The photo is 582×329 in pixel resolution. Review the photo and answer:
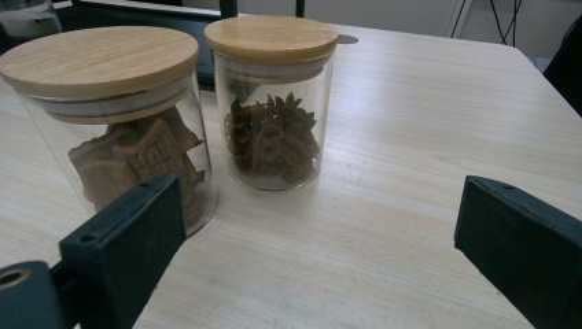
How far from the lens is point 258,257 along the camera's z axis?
0.482 ft

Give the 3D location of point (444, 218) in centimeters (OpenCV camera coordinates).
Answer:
(8.8, 3.1, 17.0)

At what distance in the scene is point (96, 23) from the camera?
1.369ft

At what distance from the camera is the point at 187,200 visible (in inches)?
5.57

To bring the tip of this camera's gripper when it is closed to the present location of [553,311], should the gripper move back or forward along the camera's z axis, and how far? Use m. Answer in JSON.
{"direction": "back", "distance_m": 0.047}

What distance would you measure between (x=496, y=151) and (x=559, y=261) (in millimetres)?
190

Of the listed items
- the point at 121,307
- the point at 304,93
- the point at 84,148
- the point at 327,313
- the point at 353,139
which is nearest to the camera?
the point at 121,307

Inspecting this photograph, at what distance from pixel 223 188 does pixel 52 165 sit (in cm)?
11.6

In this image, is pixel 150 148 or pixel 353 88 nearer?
pixel 150 148

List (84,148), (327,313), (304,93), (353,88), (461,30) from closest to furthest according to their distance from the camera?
(84,148) → (327,313) → (304,93) → (353,88) → (461,30)

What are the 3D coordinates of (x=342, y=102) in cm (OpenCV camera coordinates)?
(4.8, -5.8, 27.6)

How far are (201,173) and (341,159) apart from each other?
103 millimetres

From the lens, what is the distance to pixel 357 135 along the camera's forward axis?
234mm

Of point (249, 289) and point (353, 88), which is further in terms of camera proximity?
point (353, 88)

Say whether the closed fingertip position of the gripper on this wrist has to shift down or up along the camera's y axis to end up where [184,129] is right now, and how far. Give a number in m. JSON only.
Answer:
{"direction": "up", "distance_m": 0.021}

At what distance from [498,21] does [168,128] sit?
166.7cm

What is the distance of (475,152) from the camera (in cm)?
22.1

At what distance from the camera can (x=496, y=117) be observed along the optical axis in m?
0.26

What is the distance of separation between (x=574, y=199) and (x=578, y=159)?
0.05m

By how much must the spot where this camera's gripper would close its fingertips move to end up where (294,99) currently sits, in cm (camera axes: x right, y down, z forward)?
(-0.7, -3.9, 3.5)

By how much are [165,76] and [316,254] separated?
10.5 cm

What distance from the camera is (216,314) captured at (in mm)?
125

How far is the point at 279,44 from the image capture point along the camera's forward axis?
0.13 metres

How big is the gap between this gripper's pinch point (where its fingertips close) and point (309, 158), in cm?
6.7

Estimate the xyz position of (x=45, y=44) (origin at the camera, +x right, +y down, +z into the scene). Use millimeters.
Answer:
(-96, -47, 116)

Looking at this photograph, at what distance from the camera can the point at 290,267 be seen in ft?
0.47
